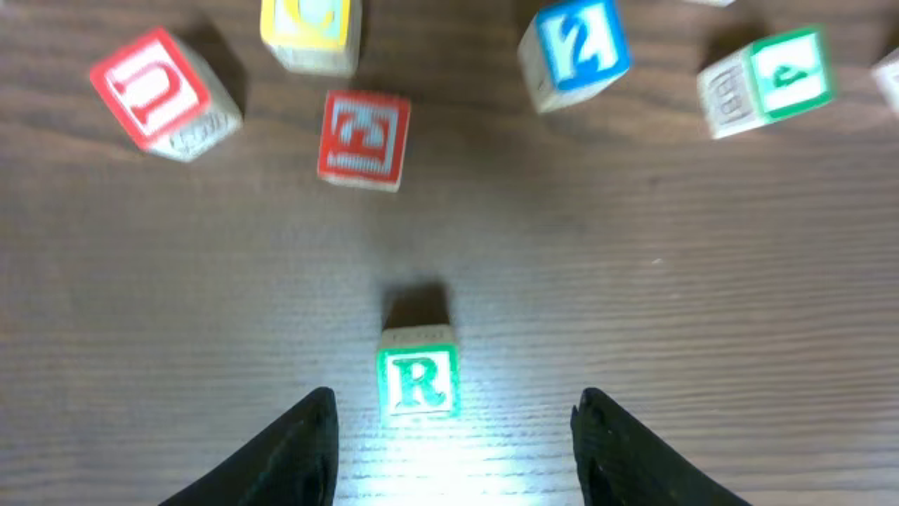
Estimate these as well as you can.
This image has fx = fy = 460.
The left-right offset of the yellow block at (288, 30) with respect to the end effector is 2.2 in left.
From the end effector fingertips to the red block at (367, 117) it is 4.2 in.
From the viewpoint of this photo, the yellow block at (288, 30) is 6.1 in away.
